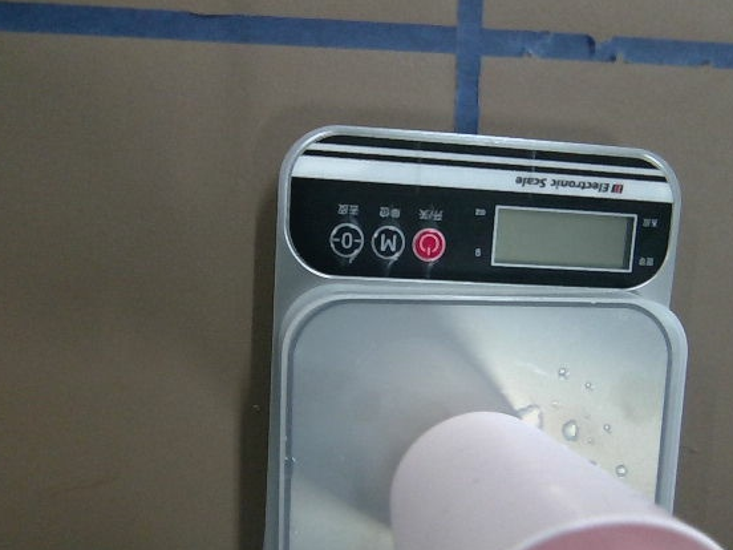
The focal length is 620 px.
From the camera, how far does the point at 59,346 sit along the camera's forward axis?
22.3cm

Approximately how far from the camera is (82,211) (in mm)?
220

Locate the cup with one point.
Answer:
(542,525)

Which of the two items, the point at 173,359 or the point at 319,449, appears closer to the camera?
the point at 319,449

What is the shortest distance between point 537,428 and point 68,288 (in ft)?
0.569

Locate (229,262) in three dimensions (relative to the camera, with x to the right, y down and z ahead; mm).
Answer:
(-51, -5, 229)

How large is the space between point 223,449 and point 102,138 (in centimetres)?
12.2

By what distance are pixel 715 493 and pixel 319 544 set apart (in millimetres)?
179

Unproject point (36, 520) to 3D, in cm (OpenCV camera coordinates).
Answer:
(-12.3, 9.2, 22.8)

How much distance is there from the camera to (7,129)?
0.214 meters

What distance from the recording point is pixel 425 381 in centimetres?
20.9

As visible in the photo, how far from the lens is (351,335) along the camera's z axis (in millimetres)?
205

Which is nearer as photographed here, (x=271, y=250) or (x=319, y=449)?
(x=319, y=449)

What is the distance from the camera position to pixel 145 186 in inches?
8.74

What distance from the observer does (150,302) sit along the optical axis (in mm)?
226

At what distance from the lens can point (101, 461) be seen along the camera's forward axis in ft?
0.753

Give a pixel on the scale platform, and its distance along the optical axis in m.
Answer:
(580, 419), 0.217 m

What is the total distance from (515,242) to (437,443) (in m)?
0.077
